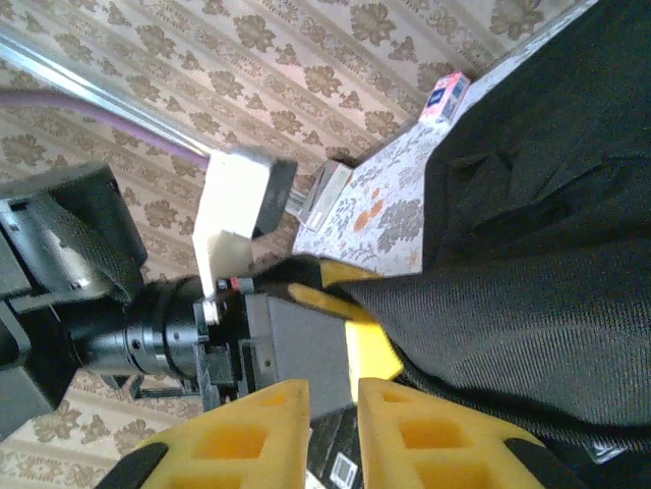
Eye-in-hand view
Query: How far from the camera would you say the pink-white packet at (x=447, y=97) is (inches)? A rough figure will do. Digits only.
Result: 23
Query: For the point at (x=386, y=30) and the point at (x=264, y=128), whose distance to the camera is larger?
Result: point at (x=264, y=128)
Query: Next, the distance between the point at (x=189, y=314) and the pink-white packet at (x=447, y=97). Answer in inches. A rough figure will do. Digits only.
Result: 20
Query: Can you measure the point at (x=297, y=277) to the point at (x=545, y=470) (inches)? A rough figure will do. Digits only.
Result: 7
Query: Which sits in front relative to the camera, the point at (x=168, y=419) or the point at (x=189, y=314)?
Result: point at (x=189, y=314)
